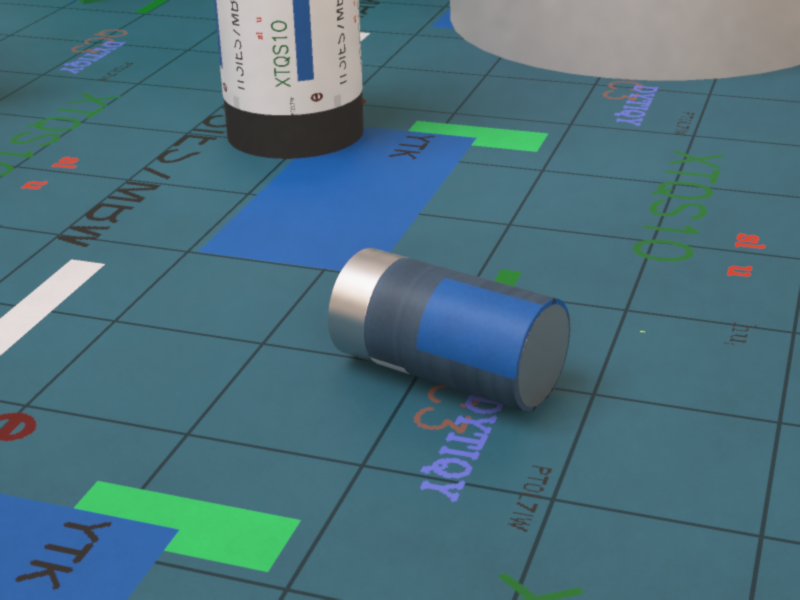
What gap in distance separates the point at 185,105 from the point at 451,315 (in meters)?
0.218

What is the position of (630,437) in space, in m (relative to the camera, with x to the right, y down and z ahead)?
(0.050, 0.030, 0.290)

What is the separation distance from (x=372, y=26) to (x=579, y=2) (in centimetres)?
10.6

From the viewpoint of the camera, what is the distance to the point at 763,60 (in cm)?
49.2

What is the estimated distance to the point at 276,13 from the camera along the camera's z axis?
0.411m

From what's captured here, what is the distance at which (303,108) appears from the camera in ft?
1.398

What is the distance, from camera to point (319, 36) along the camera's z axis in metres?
0.417

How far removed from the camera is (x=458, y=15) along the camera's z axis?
1.777ft

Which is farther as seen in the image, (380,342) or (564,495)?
(380,342)

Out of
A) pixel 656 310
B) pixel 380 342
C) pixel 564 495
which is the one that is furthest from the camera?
pixel 656 310

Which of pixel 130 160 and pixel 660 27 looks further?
pixel 660 27

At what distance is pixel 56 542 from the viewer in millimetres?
264

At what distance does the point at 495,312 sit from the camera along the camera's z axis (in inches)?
11.43

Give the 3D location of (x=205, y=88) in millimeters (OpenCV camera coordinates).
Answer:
(-72, -78, 496)

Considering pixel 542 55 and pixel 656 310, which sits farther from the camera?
pixel 542 55

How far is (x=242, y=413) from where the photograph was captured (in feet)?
0.993

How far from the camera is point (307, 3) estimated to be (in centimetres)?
41.1

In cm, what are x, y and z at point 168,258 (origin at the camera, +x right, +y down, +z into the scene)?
(-6.4, -1.2, 37.3)

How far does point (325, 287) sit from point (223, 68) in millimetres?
112

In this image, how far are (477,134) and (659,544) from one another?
217mm

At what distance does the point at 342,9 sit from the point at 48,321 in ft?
0.468

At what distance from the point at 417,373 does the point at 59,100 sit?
0.241m

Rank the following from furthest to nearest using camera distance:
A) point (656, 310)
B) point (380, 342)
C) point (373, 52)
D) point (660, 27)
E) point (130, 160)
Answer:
1. point (373, 52)
2. point (660, 27)
3. point (130, 160)
4. point (656, 310)
5. point (380, 342)
